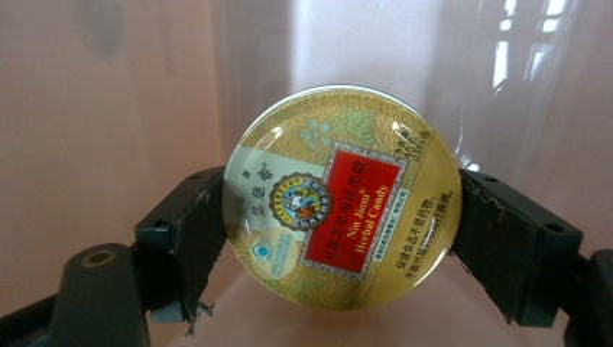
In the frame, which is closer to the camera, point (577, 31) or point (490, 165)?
point (577, 31)

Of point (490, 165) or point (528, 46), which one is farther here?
point (490, 165)

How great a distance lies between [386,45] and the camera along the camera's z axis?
12.9cm

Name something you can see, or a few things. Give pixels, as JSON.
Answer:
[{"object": "round gold candy tin", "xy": [343, 197]}, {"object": "pink box", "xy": [109, 109]}]

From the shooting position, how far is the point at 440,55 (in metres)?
0.128

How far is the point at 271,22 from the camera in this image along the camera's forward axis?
0.131 metres

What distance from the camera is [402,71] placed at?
0.435 ft

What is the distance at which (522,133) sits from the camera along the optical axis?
136 mm

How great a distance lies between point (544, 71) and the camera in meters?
0.126

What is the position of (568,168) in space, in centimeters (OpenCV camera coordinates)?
(12.0, -0.3, 14.1)

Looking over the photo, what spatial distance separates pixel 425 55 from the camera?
5.06 inches

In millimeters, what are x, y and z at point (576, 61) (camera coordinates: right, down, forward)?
(107, -45, 123)

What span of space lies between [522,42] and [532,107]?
28 mm

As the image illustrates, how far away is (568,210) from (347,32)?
0.133 m

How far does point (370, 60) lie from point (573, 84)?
82mm

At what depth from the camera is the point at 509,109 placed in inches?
5.23

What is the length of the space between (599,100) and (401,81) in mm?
80

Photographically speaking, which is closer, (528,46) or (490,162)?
(528,46)
